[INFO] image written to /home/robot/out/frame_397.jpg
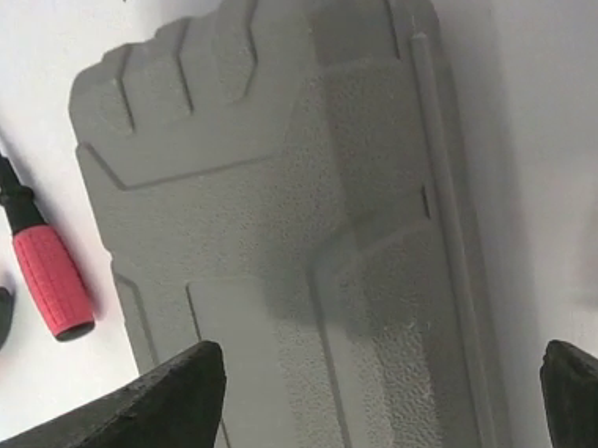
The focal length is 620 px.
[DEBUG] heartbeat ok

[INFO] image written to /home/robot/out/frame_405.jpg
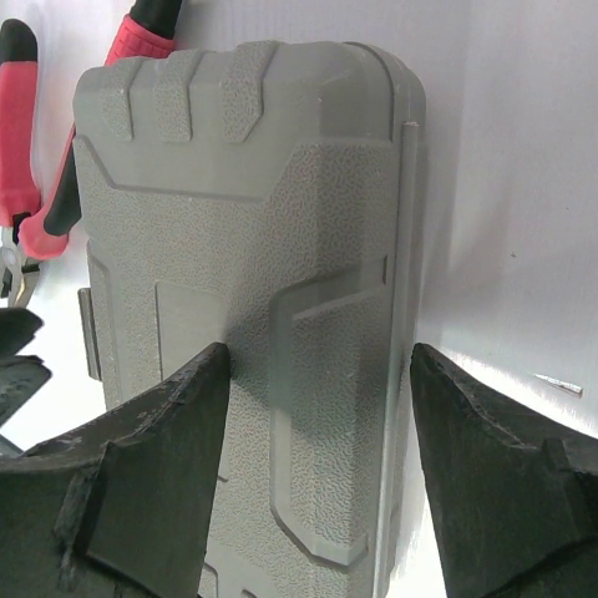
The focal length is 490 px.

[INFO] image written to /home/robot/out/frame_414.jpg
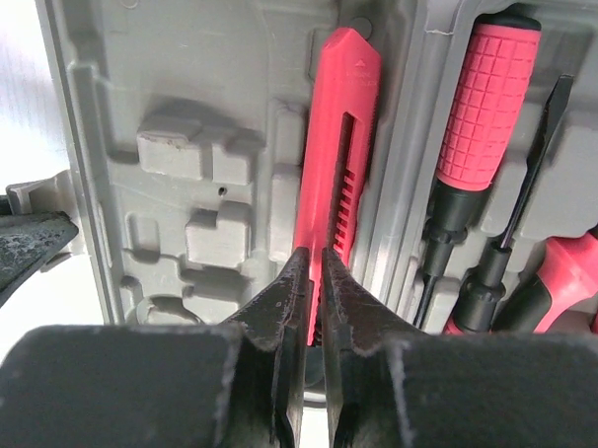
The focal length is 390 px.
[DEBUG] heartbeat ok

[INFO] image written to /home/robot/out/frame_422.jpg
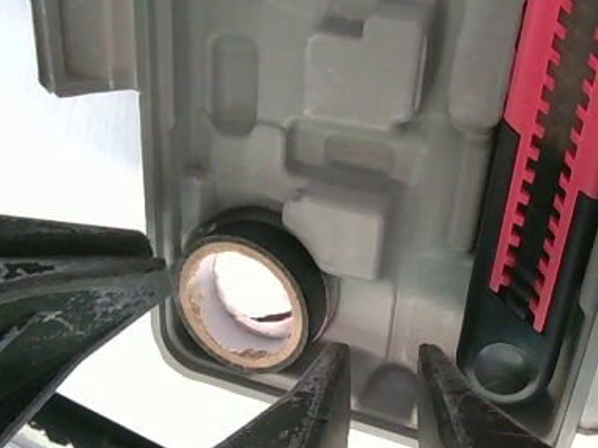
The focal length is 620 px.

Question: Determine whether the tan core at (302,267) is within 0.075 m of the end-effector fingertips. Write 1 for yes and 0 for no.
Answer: 1

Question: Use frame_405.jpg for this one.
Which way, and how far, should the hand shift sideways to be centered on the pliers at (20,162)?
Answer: Left 0.157 m.

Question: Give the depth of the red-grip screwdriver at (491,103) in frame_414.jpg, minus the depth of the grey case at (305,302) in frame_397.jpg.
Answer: -0.036 m.

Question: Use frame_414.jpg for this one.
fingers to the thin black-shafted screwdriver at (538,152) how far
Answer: 0.089 m.

